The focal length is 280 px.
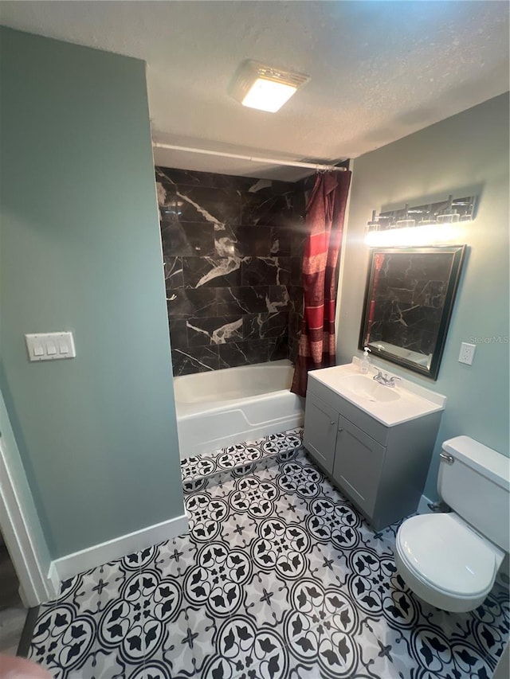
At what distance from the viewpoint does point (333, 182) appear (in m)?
2.06

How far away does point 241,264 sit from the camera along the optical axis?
9.47 ft

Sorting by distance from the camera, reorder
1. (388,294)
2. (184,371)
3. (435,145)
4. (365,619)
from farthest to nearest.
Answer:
(184,371), (388,294), (435,145), (365,619)

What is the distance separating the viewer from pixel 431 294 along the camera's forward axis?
163cm

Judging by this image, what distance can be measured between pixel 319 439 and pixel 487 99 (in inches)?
83.1

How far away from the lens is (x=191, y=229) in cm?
262

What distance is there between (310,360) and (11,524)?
2075mm

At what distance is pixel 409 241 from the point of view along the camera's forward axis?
1.74m

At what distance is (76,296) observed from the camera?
3.71ft

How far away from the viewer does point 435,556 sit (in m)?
1.22

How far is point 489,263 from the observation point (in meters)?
1.36

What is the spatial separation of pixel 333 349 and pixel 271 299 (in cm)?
102

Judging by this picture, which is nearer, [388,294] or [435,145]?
[435,145]

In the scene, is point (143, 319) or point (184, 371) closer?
point (143, 319)

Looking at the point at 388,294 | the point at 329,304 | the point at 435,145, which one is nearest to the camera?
the point at 435,145

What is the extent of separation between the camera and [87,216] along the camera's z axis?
1.08 metres

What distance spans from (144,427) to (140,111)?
138 cm

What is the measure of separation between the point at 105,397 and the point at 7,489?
500 mm

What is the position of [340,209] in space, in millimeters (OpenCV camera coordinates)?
(661, -1003, 2127)

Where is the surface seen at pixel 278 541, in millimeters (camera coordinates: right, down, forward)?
(139, 1196, 1629)

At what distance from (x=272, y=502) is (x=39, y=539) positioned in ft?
4.23

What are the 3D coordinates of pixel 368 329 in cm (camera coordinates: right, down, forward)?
(87, -8, 211)

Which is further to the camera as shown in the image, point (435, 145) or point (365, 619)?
point (435, 145)
